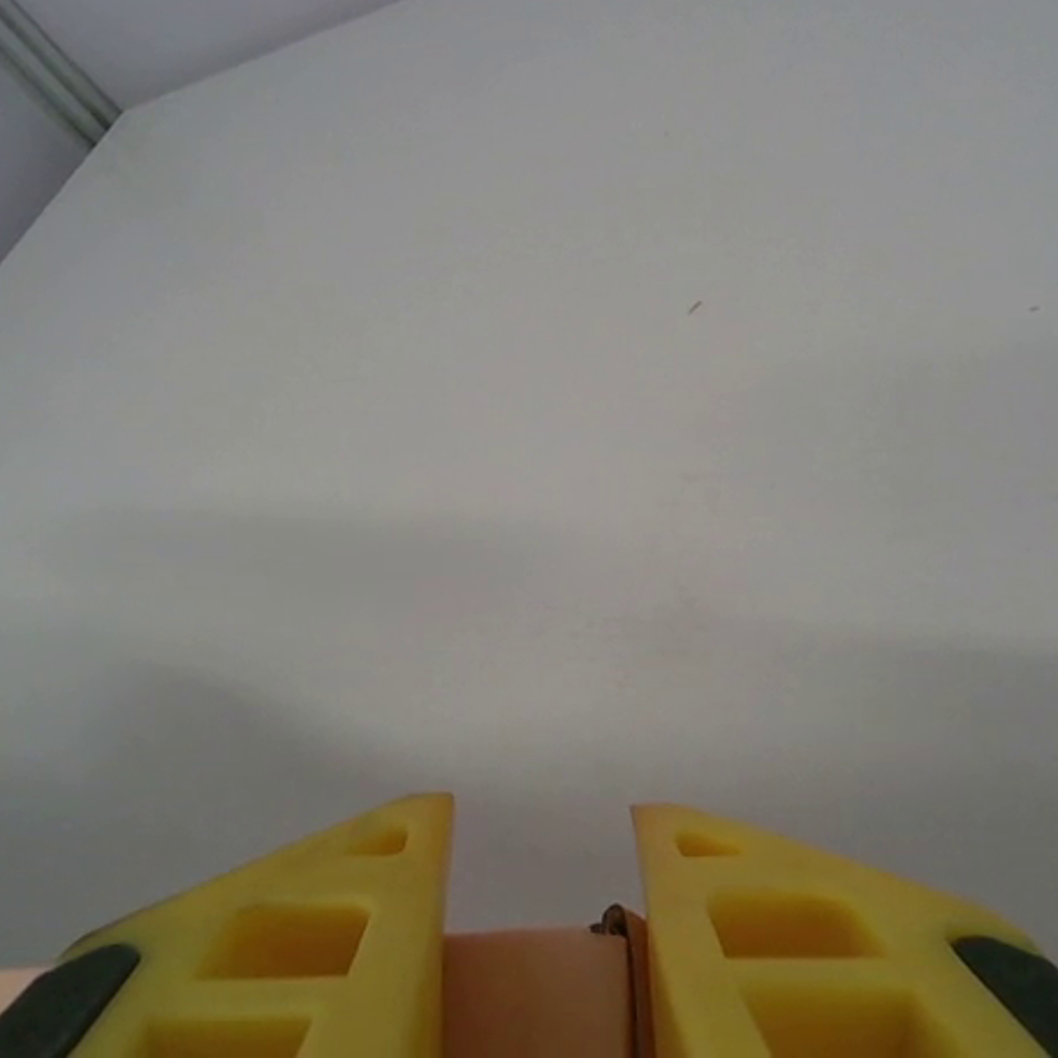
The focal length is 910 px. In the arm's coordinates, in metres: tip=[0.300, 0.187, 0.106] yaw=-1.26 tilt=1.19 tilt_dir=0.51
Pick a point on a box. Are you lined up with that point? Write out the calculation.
Box: at (531, 994)
Going straight down, the gripper lands at: (784, 1008)
Gap right in the picture ≈ 0.008 m (measured in the arm's xy plane; from this camera angle, the point appears left of the landing spot)
Gap up in the picture ≈ -0.018 m
Picture right, in the arm's axes = (cos(yaw), sin(yaw)) = (cos(-1.26), sin(-1.26)) = (0.306, -0.952)
Picture up, in the arm's axes = (-sin(yaw), cos(yaw)) = (0.952, 0.306)
Move = gap right × picture right + gap up × picture up = 0.008 × (0.306, -0.952) + (-0.018) × (0.952, 0.306) = (-0.015, -0.013) m
Goal = tip + move = (0.300, 0.187) + (-0.015, -0.013) = (0.285, 0.174) m
Distance to move = √((-0.015)² + (-0.013)²) = 0.01985 m
Lined up (within 0.02 m)? 0.01985 < 0.02, so yes
